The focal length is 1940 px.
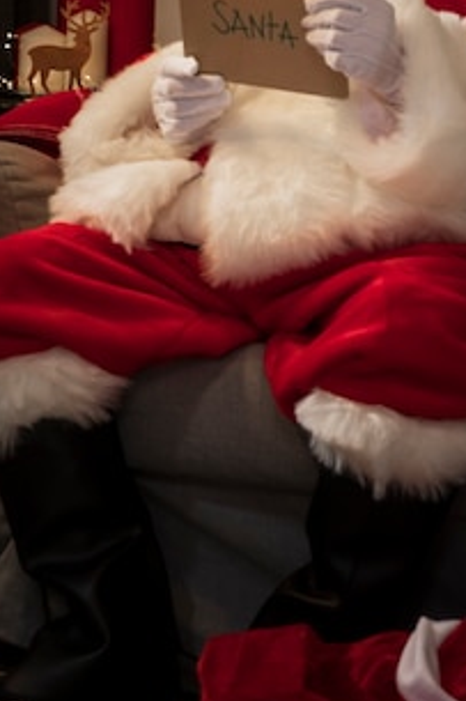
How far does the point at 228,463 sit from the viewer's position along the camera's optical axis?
7.54 feet

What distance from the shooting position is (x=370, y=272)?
2.22 m

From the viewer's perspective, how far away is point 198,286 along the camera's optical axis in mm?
2368

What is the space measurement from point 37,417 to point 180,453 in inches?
6.9

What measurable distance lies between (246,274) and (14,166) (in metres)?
0.44

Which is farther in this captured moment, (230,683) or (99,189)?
(99,189)

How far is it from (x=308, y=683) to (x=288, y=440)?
0.36 m

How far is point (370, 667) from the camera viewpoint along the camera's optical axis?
2.05 metres

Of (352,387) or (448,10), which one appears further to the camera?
(448,10)

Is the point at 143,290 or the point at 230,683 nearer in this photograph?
the point at 230,683

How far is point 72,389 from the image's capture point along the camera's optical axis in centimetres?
228

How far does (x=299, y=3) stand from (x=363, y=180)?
0.73 feet

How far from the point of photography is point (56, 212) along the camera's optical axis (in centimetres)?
249

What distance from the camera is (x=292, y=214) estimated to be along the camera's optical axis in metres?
2.27

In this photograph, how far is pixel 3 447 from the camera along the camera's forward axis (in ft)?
7.58

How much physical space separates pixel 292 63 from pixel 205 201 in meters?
0.21

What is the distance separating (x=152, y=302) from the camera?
2330 mm

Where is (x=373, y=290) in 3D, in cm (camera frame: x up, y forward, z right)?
(7, 216, 16)

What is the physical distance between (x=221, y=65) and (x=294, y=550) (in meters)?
0.58

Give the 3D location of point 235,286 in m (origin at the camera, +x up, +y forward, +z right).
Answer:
(0.08, 2.32, 0.00)

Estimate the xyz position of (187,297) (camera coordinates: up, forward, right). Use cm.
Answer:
(6, 237, -6)
